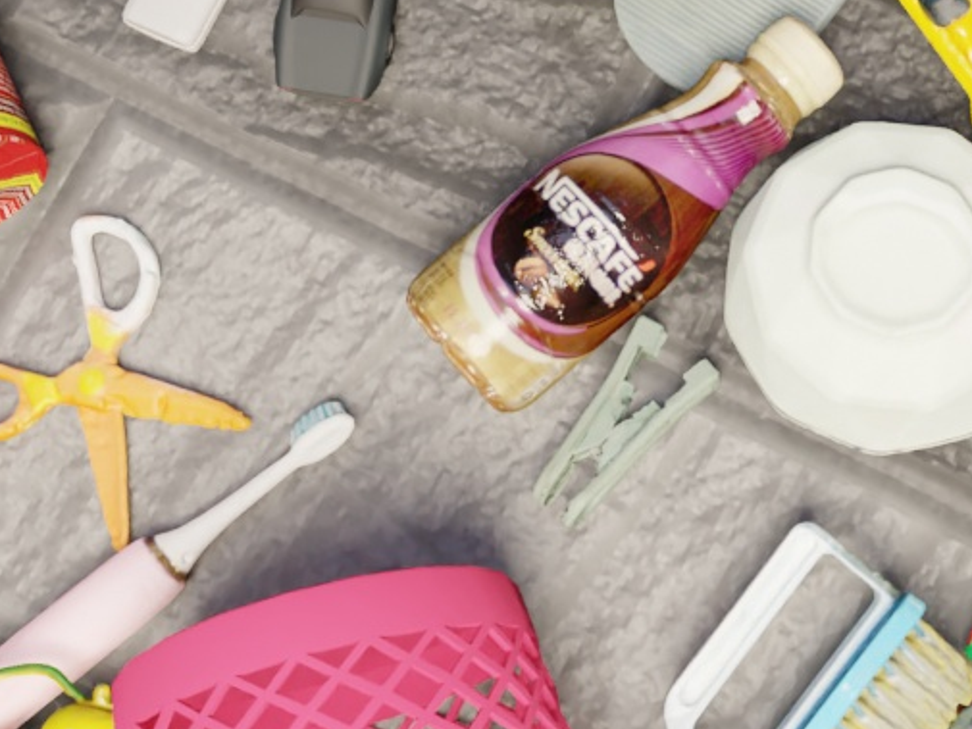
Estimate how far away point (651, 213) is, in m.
0.579
